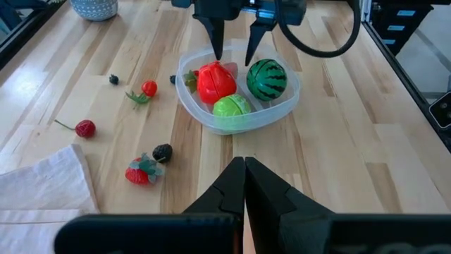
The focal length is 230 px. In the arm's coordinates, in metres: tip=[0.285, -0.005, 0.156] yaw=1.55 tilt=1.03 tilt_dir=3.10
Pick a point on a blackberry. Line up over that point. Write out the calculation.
Blackberry: pixel (162, 152)
Where the gripper would land: (232, 248)
Error right in the image ≈ -0.090 m
Error up in the image ≈ 0.108 m
Image right, in the arm's axes = (cos(yaw), sin(yaw)) = (cos(1.55), sin(1.55)) = (0.021, 1.000)
Image up, in the arm's axes = (-sin(yaw), cos(yaw)) = (-1.000, 0.021)
Move = error right × image right + error up × image up = -0.090 × (0.021, 1.000) + 0.108 × (-1.000, 0.021) = (-0.110, -0.088) m
New position = tip + move = (0.285, -0.005) + (-0.110, -0.088) = (0.175, -0.093) m
Length of the move = √((-0.110)² + (-0.088)²) = 0.141 m
Lined up before moving (within 0.02 m)? 0.141 ≥ 0.02, so no
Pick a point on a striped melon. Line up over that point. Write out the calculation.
Striped melon: pixel (266, 75)
Where the gripper would land: (232, 248)
Error right in the image ≈ 0.048 m
Error up in the image ≈ 0.208 m
Image right, in the arm's axes = (cos(yaw), sin(yaw)) = (cos(1.55), sin(1.55)) = (0.021, 1.000)
Image up, in the arm's axes = (-sin(yaw), cos(yaw)) = (-1.000, 0.021)
Move = error right × image right + error up × image up = 0.048 × (0.021, 1.000) + 0.208 × (-1.000, 0.021) = (-0.207, 0.052) m
New position = tip + move = (0.285, -0.005) + (-0.207, 0.052) = (0.078, 0.047) m
Length of the move = √((-0.207)² + 0.052²) = 0.213 m
Lined up before moving (within 0.02 m)? 0.213 ≥ 0.02, so no
